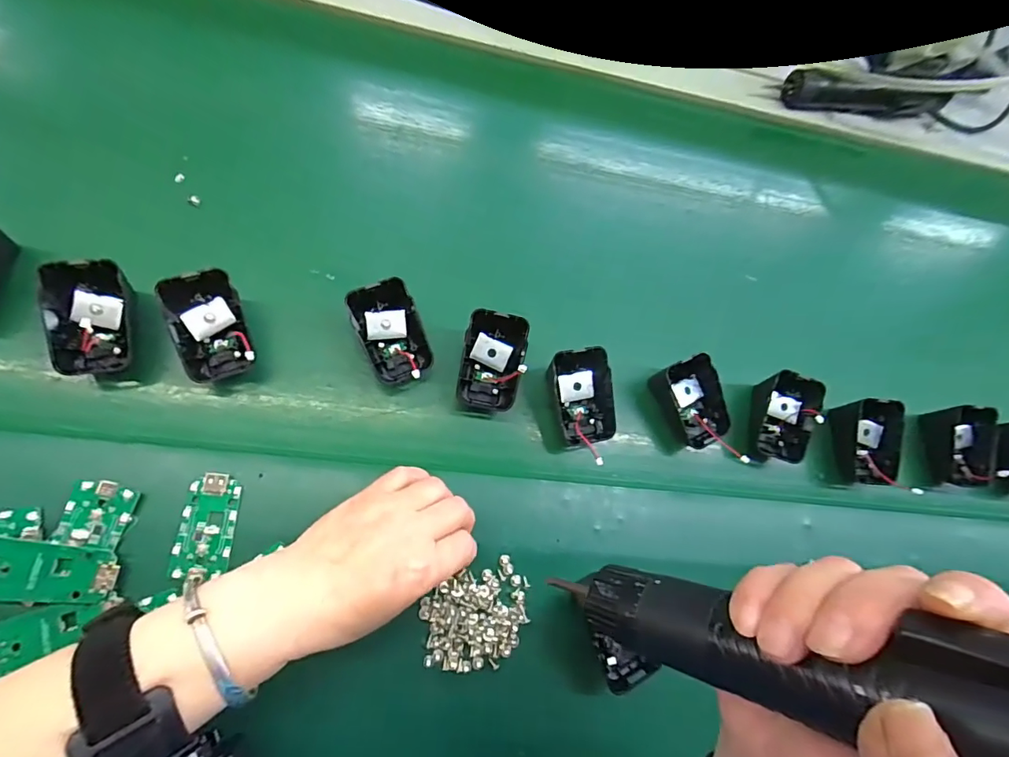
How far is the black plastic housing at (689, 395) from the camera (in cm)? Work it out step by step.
Edges: (674, 363), (712, 443)
Physical size across the line of sight ≈ 7.0 cm
Size in the image = √((712 - 674)² + (443 - 363)²) = 89 px
Focal length ≈ 480 px
Depth = focal length × physical size / size in the image = 480 × 7.0 / 89 = 37.8 cm
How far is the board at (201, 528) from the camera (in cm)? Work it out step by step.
Edges: (204, 473), (184, 581)
Physical size across the line of sight ≈ 6.8 cm
Size in the image = √((204 - 184)² + (581 - 473)²) = 110 px
Depth = focal length × physical size / size in the image = 480 × 6.8 / 110 = 29.7 cm
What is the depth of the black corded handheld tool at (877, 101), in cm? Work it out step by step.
Edges: (781, 86), (948, 102)
Physical size across the line of sight ≈ 18.3 cm
Size in the image = √((948 - 781)² + (102 - 86)²) = 168 px
Depth = focal length × physical size / size in the image = 480 × 18.3 / 168 = 52.3 cm
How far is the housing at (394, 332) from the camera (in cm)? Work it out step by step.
Edges: (372, 284), (409, 382)
Physical size across the line of sight ≈ 7.4 cm
Size in the image = √((409 - 372)² + (382 - 284)²) = 105 px
Depth = focal length × physical size / size in the image = 480 × 7.4 / 105 = 33.8 cm
